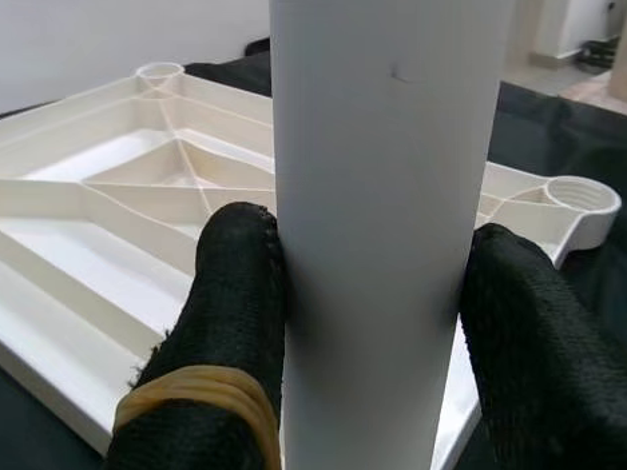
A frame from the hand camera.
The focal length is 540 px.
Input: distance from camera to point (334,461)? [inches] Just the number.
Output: 4
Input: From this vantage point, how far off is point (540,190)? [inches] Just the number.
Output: 15
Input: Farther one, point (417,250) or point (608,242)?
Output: point (608,242)
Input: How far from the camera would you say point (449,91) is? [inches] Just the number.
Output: 3
